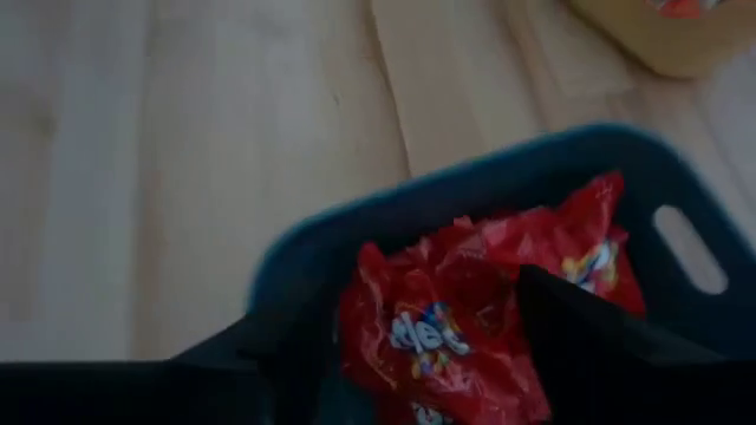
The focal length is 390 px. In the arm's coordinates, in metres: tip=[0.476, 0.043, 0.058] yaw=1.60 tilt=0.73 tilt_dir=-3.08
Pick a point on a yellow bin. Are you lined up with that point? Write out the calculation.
Yellow bin: pixel (678, 45)
Spot straight below the gripper: (417, 285)
Gap right in the picture ≈ 0.138 m
Gap up in the picture ≈ 0.127 m
Picture right, in the arm's axes = (cos(yaw), sin(yaw)) = (cos(1.60), sin(1.60)) = (-0.029, 1.000)
Picture up, in the arm's axes = (-sin(yaw), cos(yaw)) = (-1.000, -0.029)
Move = gap right × picture right + gap up × picture up = 0.138 × (-0.029, 1.000) + 0.127 × (-1.000, -0.029) = (-0.131, 0.134) m
New position = tip + move = (0.476, 0.043) + (-0.131, 0.134) = (0.345, 0.177) m
Distance to move = √((-0.131)² + 0.134²) = 0.187 m
Lined up (within 0.02 m)? 0.187 ≥ 0.02, so no
